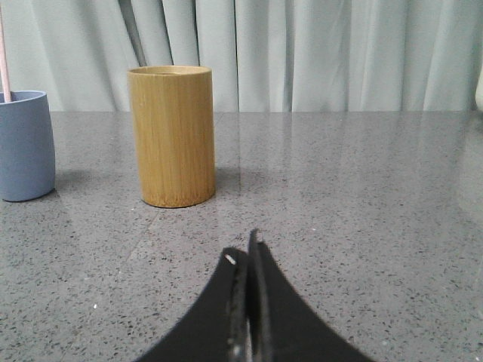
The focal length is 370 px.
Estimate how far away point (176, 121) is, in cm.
34.0
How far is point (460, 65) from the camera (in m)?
0.69
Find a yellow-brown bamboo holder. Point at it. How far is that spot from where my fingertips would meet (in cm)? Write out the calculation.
Where the fingertips would meet: at (248, 274), depth ≈ 11.7 cm
Yellow-brown bamboo holder: at (171, 98), depth ≈ 33.1 cm
Forward = object depth - fingertip depth = 33.1 - 11.7 = 21.4 cm
Right of the fingertips ≈ -6.3 cm
Down from the fingertips ≈ -9.8 cm
Straight-line distance = √(forward² + right² + down²) = √(21.4² + (-6.3)² + (-9.8)²) = 24.4 cm
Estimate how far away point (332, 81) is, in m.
0.74
